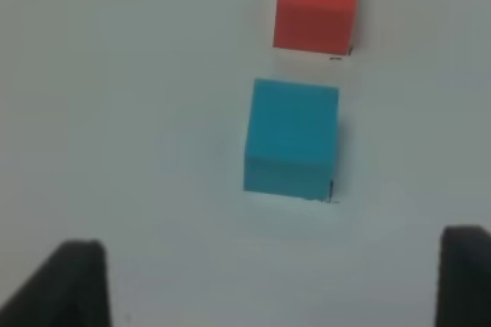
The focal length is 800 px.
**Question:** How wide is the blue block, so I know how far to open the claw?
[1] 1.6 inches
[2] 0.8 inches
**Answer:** 1

